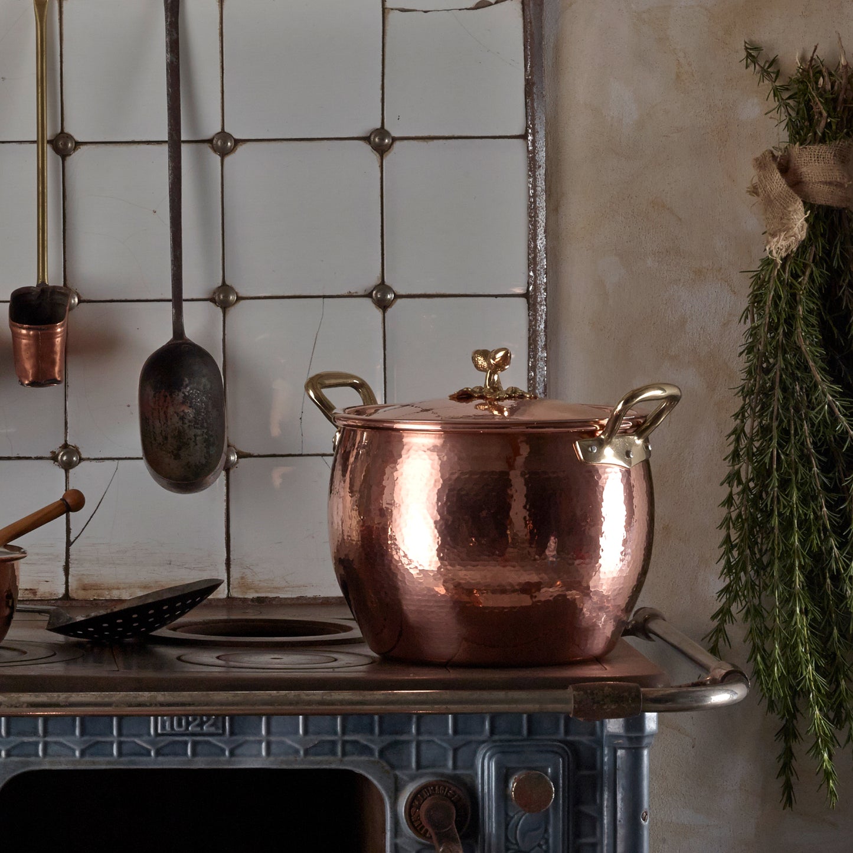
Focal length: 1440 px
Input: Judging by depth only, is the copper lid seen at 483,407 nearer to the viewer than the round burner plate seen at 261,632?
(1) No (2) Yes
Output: (2) Yes
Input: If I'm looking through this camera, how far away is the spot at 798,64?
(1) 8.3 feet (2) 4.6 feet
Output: (2) 4.6 feet
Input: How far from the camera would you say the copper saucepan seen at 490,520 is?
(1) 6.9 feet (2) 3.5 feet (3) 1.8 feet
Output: (2) 3.5 feet
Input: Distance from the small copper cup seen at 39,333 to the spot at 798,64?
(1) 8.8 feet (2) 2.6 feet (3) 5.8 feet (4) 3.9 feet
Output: (2) 2.6 feet
